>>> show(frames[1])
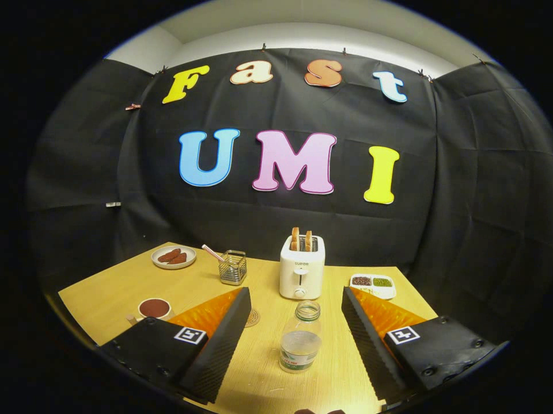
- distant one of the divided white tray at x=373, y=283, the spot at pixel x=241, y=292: the divided white tray at x=373, y=283
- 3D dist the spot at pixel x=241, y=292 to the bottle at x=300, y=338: 139 mm
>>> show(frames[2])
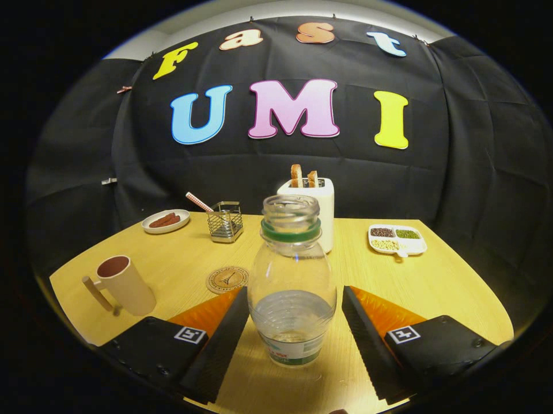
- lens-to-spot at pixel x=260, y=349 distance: 172 mm
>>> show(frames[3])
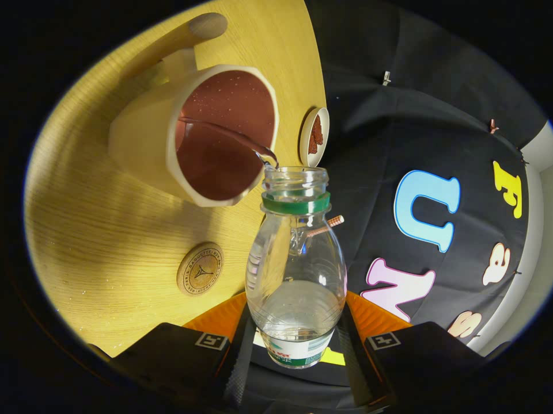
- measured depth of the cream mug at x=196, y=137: 138 mm
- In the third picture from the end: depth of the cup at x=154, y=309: 288 mm
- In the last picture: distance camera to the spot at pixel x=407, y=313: 461 mm
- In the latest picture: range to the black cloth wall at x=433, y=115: 570 mm
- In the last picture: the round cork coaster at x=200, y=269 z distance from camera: 237 mm
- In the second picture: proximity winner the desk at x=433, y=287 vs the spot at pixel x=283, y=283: the spot at pixel x=283, y=283
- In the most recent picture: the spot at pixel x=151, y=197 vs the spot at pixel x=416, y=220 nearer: the spot at pixel x=151, y=197
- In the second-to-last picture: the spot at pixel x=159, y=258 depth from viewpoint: 391 mm
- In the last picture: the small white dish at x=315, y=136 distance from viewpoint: 500 mm
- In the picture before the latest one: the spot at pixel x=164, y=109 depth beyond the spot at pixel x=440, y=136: 176 mm
